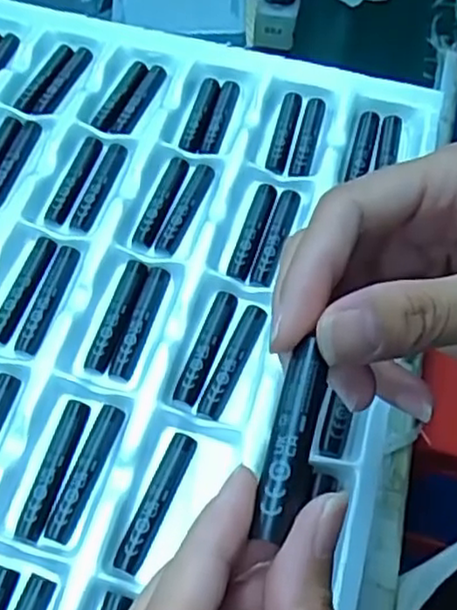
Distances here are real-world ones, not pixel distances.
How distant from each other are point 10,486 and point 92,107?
0.202 metres

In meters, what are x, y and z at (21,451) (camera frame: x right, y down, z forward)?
(-0.080, 0.056, 0.258)

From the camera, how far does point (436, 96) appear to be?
36.9 cm

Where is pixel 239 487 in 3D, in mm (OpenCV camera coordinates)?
(3, 43, 161)

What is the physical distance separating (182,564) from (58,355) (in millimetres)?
149

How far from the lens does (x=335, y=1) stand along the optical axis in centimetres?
95.2

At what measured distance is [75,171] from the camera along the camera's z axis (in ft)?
1.099

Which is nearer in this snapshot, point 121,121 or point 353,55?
point 121,121

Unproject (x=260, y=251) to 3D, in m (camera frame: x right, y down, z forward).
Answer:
(0.015, -0.025, 0.318)

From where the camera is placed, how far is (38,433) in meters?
0.264

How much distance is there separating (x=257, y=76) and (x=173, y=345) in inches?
6.75

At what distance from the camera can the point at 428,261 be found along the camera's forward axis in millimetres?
229

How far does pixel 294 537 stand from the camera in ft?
0.514

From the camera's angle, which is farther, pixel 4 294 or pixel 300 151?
pixel 300 151

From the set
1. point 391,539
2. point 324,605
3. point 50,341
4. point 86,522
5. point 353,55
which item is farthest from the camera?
point 353,55

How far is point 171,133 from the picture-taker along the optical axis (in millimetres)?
349

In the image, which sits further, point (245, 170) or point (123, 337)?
point (245, 170)

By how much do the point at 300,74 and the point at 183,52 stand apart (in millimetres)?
66

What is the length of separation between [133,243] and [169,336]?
55 millimetres

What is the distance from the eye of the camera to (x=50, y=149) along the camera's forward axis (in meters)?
0.342

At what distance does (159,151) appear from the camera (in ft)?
1.126

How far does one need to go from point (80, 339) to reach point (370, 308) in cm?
14.4

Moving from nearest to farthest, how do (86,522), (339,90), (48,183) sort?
(86,522)
(48,183)
(339,90)
